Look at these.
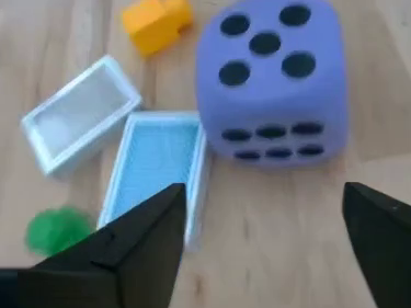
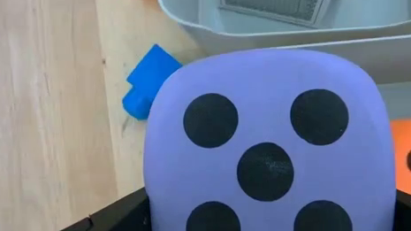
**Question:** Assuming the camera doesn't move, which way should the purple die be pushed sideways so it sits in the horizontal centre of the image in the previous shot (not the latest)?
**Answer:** left

